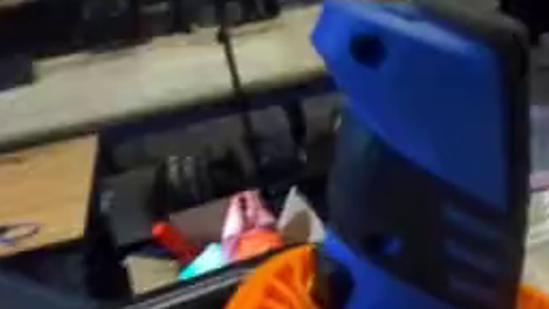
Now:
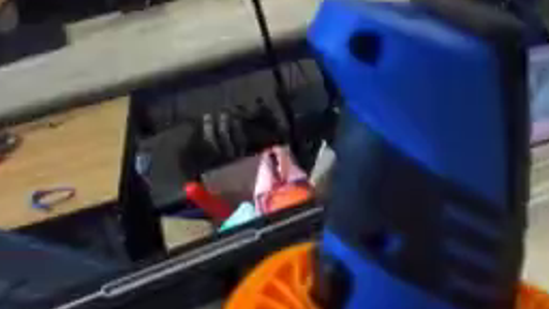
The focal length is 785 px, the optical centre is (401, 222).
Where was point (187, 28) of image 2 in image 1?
[157, 71]
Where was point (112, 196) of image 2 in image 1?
[78, 233]
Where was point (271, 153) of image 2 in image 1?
[240, 196]
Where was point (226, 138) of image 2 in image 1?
[192, 180]
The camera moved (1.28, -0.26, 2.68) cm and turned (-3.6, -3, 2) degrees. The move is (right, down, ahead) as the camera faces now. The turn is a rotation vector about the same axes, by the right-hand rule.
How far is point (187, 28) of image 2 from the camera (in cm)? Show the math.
Match in image 1: (157, 71)
Lens distortion: small
With the camera's turn undone = (157, 71) rotated by (3.6, 3, -2) degrees = (192, 30)
Disparity in x = 192 − 187 = 5 px, too small to triangulate
Depth by eye ≈ 240.7 cm
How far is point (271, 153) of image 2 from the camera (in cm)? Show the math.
Match in image 1: (240, 196)
Lens distortion: small
With the camera's turn undone = (240, 196) rotated by (3.6, 3, -2) degrees = (280, 152)
Disparity in x = 280 − 271 = 9 px, too small to triangulate
Depth by eye ≈ 112.9 cm
